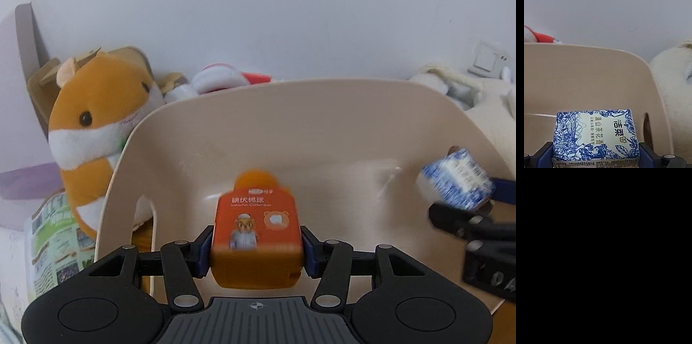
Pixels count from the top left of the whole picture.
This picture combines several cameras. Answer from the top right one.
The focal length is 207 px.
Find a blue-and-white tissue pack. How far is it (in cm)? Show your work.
Position in the image: (596, 139)
Endpoints: (553, 141), (636, 138)
Apparent span = sqrt((636 - 553)**2 + (141 - 138)**2) = 83 px
Actual span ~ 5.5 cm
Distance from the camera = focal length * actual span / apparent span = 207 * 5.5 / 83 = 13.7 cm
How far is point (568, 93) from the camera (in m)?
0.274
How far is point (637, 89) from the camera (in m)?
0.233
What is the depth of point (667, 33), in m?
0.355
